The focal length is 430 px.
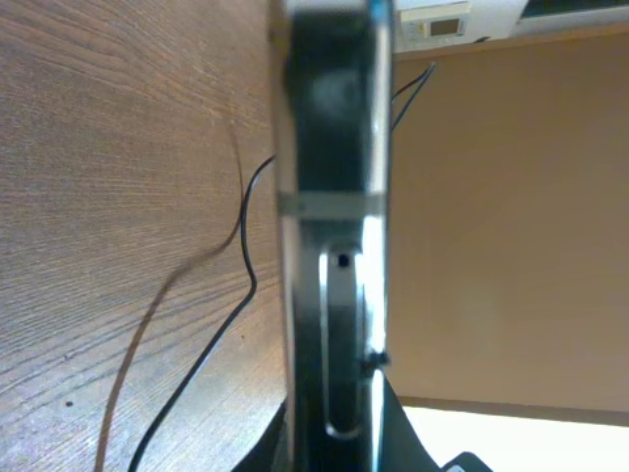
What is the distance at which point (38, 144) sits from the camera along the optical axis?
20.4cm

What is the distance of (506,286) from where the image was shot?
0.872m

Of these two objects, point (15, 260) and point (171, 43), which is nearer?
point (15, 260)

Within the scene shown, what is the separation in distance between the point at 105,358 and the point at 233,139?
229 mm

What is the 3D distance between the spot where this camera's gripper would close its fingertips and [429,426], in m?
1.037

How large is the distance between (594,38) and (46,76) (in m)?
0.925

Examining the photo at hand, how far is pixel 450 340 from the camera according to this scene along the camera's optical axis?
3.038ft

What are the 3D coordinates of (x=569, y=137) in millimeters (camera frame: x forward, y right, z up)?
(802, 507, 197)

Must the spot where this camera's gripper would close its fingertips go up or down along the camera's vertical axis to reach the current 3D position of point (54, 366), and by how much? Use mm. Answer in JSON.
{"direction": "down", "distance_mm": 27}

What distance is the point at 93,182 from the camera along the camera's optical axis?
9.25 inches

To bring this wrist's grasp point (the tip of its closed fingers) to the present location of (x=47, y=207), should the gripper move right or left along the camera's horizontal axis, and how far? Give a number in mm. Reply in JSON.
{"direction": "left", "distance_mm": 130}

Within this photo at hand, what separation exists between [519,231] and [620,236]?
19.2 centimetres

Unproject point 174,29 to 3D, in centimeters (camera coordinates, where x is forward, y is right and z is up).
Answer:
(31.4, -10.0, 14.9)

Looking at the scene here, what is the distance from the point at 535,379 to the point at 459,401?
173 mm

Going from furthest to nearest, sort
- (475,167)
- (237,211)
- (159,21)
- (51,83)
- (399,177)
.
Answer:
(399,177), (475,167), (237,211), (159,21), (51,83)

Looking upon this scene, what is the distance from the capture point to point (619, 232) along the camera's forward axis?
793 millimetres

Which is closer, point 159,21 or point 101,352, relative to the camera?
point 101,352

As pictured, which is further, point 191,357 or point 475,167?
point 475,167

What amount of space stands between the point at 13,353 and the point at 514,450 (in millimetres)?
1064

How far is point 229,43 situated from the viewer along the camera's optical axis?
1.317 feet

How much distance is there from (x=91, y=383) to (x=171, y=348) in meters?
0.070

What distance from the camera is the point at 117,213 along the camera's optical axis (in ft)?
0.824

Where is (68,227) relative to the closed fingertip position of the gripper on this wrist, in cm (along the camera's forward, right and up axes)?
(12.3, -12.7, 3.8)

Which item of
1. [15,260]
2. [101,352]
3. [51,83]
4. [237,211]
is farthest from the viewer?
[237,211]

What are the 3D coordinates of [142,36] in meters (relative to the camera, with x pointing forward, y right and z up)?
(0.278, -0.108, 0.127)

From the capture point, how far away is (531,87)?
32.10 inches

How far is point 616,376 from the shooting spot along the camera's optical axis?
0.829 metres
